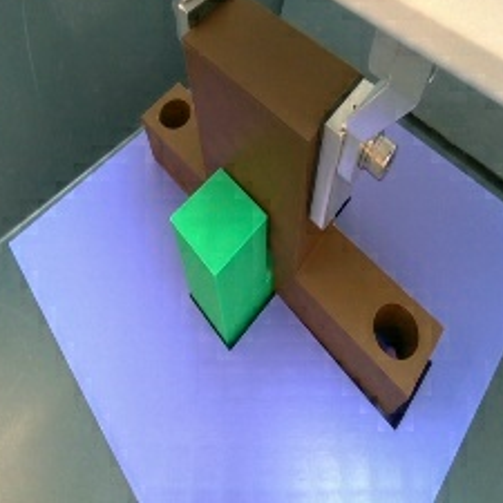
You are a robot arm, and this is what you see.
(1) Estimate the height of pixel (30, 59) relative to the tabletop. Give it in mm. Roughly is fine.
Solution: Approx. 22 millimeters
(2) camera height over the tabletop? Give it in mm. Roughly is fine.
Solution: Approx. 174 millimeters
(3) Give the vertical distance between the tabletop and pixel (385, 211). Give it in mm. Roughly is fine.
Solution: Approx. 0 millimeters
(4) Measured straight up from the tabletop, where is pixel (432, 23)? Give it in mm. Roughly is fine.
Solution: Approx. 136 millimeters
